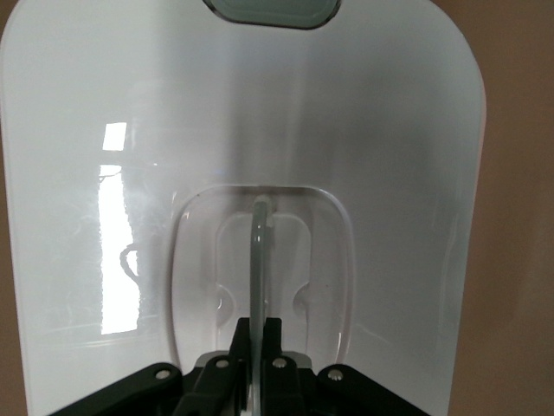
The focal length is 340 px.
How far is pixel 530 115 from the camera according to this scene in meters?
0.317

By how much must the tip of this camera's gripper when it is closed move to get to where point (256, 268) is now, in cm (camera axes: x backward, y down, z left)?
(-2.1, -3.1, 0.2)

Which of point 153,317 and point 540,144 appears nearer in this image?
point 153,317

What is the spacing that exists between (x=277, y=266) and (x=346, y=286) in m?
0.052

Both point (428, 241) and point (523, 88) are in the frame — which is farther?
point (523, 88)

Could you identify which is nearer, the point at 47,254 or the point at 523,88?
the point at 47,254

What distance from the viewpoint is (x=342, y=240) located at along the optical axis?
22.8 centimetres

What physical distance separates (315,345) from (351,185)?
114 millimetres

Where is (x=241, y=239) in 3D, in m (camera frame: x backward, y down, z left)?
(-0.211, 0.017, 0.024)

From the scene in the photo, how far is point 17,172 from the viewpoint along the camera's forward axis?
0.637 ft

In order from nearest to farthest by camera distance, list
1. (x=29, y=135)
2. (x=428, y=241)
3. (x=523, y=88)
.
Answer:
(x=29, y=135) < (x=428, y=241) < (x=523, y=88)

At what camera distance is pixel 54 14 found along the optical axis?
0.182 meters

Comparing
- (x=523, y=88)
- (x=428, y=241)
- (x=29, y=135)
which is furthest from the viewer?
(x=523, y=88)

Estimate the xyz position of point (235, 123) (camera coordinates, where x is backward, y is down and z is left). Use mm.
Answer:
(-208, -55, 28)

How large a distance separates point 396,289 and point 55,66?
0.255m

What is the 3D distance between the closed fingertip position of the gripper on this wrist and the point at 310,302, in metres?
0.074

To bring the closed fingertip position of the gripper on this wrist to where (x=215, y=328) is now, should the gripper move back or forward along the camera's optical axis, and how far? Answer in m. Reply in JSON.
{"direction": "forward", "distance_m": 0.054}

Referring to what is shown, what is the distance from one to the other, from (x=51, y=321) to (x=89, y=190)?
3.48 inches

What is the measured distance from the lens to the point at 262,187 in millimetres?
216

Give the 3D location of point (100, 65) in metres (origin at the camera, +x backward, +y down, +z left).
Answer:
(-0.190, -0.084, 0.102)

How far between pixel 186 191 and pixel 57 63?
0.327 ft

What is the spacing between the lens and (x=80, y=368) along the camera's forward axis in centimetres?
21.9

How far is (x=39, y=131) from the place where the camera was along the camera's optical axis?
0.630 ft

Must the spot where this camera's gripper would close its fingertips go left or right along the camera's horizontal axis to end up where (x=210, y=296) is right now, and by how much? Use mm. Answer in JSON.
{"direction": "left", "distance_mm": 34}

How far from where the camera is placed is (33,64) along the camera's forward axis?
0.606 ft

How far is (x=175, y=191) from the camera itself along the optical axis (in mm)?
212
